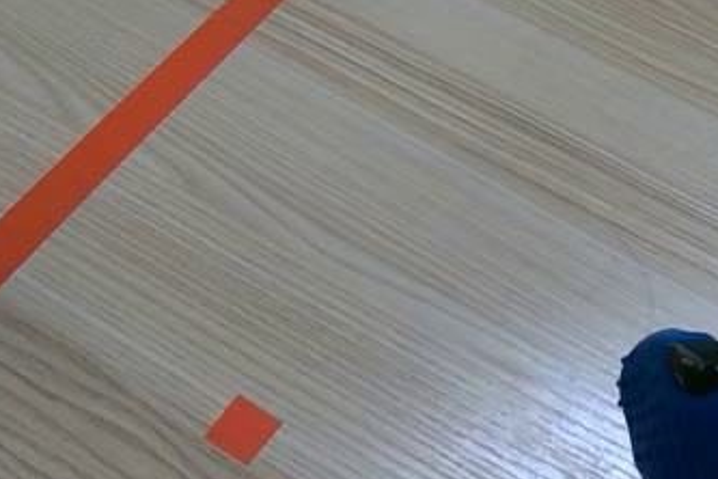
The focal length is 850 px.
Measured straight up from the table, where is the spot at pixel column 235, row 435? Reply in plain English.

The spot at pixel column 235, row 435 is 0 mm above the table.

